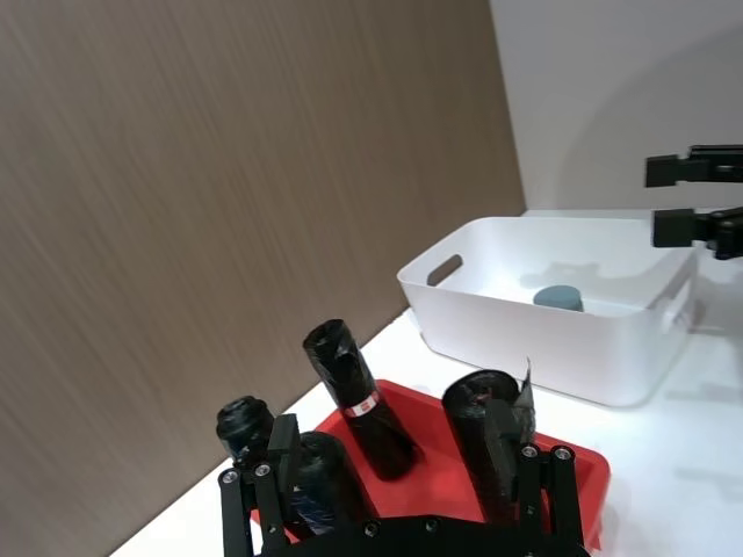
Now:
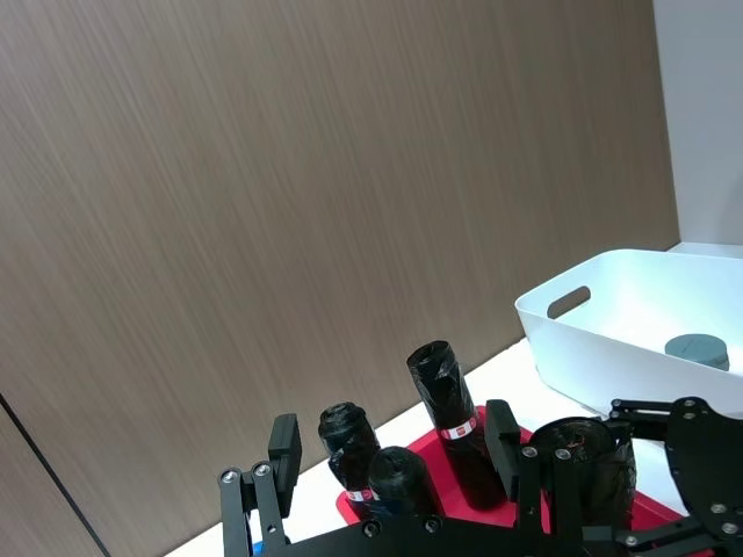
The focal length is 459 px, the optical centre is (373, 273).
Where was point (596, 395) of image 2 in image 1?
[478, 351]
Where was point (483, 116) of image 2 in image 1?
[350, 92]
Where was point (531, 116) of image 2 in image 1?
[394, 93]
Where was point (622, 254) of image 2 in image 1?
[486, 222]
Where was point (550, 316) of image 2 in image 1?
[430, 284]
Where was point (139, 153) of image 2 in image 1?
out of view
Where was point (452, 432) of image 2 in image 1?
[356, 409]
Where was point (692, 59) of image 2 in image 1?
[525, 44]
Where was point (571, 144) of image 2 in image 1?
[433, 120]
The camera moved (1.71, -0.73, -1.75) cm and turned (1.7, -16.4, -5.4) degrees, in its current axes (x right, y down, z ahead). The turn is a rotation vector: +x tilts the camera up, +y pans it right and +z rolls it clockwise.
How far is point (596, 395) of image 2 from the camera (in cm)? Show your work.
Same point in image 1: (478, 351)
Lens distortion: small
Without the rotation = (478, 351) rotated by (-1.7, 16.4, 5.4) degrees = (621, 392)
Parallax in x = 621 - 596 = 25 px
Pixels from centre = 621 - 373 = 248 px
Depth = (focal length * move right - pixels from centre * move ahead) / parallax = (459 * 1.71 - 248 * (-1.75)) / 25 = (784.89 - (-434)) / 25 = 1218.89 / 25 = 48.8 cm
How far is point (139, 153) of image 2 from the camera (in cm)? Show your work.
Same point in image 1: out of view, so can't triangulate
Depth by eye ≈ 45.5 cm
